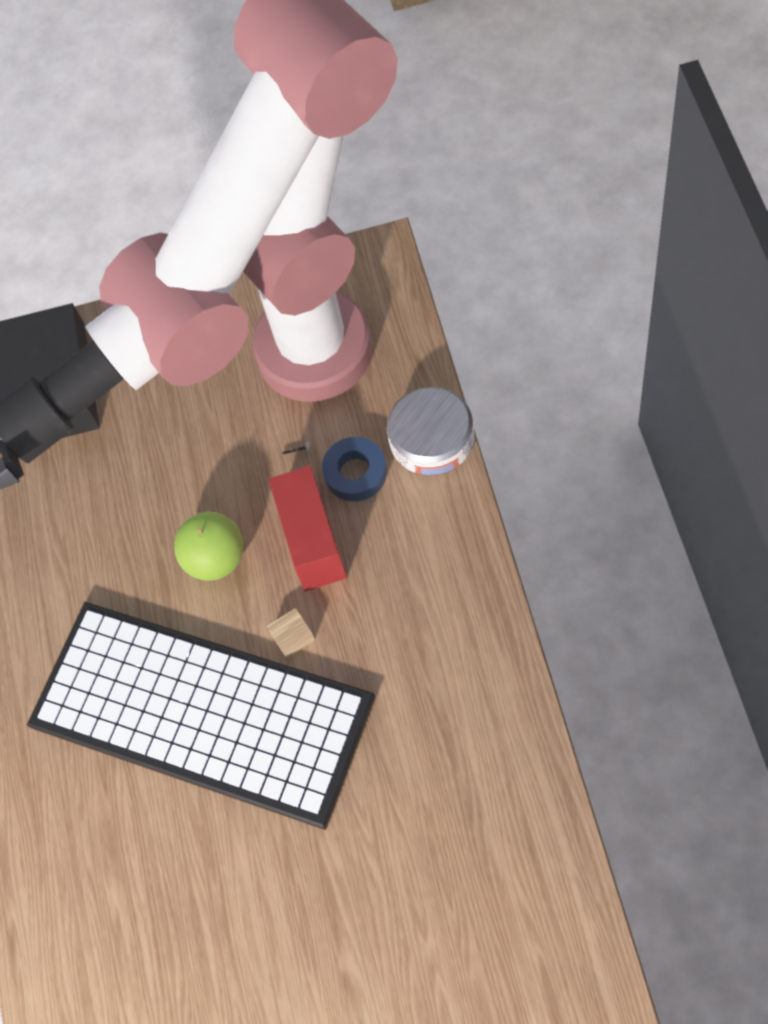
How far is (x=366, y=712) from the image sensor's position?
1.269 metres

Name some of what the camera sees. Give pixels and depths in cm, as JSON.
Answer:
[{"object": "block", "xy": [291, 633], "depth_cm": 129.9}]

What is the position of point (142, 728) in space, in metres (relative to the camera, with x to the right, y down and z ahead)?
(-0.222, 0.199, 1.281)

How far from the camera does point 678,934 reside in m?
1.791

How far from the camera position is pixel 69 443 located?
4.724 ft

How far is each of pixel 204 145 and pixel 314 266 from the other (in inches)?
50.38

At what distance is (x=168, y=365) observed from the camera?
1196 mm

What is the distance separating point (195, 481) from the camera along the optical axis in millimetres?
1405

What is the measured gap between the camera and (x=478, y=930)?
118.9 centimetres

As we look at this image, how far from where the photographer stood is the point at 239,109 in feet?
3.718

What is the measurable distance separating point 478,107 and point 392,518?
126.3cm

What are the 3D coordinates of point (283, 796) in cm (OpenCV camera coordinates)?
(-8.9, 25.3, 124.0)

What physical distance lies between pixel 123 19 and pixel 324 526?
5.370 feet

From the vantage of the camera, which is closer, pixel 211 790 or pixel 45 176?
pixel 211 790

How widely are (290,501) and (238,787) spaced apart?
26.9 centimetres

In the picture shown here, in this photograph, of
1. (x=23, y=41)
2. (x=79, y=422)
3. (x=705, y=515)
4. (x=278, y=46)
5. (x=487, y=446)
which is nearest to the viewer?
(x=278, y=46)

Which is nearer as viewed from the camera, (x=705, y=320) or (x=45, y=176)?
(x=705, y=320)

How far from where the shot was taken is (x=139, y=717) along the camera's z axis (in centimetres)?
128.8
